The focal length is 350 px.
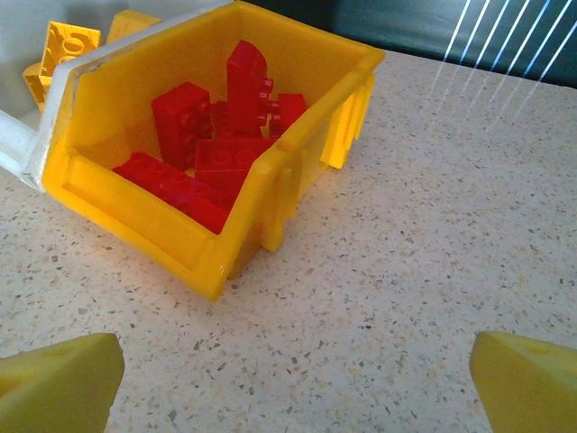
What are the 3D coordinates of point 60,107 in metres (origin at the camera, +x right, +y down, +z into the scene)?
(-0.116, -0.057, 0.177)

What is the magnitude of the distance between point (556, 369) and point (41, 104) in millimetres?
333

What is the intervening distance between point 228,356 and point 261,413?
0.098ft

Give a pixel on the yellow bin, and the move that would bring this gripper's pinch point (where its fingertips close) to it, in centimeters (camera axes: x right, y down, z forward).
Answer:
(154, 212), offset (-6.6, -3.8, 7.6)

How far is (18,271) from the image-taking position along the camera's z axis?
189mm

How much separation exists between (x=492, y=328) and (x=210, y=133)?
21.0cm

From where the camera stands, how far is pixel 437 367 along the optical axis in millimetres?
175

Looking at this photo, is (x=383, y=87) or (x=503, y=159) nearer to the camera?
(x=503, y=159)

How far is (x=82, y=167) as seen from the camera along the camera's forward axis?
0.598 ft

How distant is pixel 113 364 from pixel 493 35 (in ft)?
1.535

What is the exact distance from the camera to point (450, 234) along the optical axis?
0.765ft

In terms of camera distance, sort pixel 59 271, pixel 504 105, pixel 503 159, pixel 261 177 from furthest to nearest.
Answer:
1. pixel 504 105
2. pixel 503 159
3. pixel 59 271
4. pixel 261 177

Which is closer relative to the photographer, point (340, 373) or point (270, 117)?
point (340, 373)

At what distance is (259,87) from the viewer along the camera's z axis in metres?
0.222

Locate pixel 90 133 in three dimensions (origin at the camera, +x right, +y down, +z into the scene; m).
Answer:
(-0.108, -0.047, 0.190)

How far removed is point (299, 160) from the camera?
16.1cm

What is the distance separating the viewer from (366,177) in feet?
0.860

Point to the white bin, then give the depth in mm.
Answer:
(18,135), 196 mm

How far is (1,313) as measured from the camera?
0.174m
